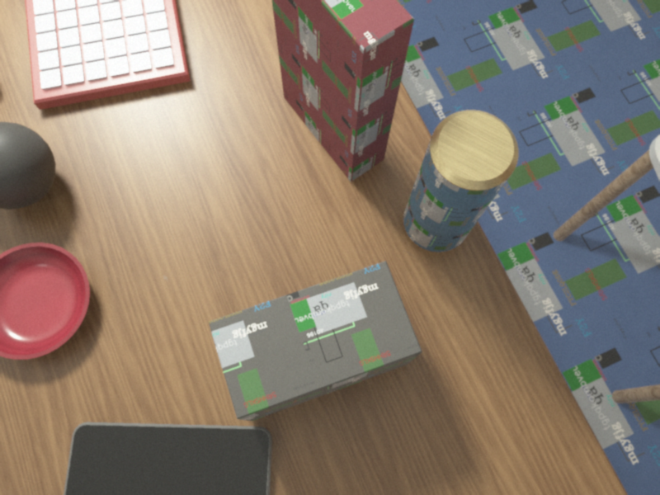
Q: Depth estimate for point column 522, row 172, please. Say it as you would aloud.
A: One thousand four hundred thirty-six millimetres.
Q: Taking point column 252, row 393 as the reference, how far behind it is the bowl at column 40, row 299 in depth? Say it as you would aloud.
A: Eighty-nine millimetres.
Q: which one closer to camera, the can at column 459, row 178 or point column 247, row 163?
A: The can at column 459, row 178.
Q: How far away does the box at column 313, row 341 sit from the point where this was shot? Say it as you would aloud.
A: Three hundred seventy-one millimetres.
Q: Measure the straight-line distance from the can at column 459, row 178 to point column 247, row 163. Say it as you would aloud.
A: Two hundred eight millimetres.
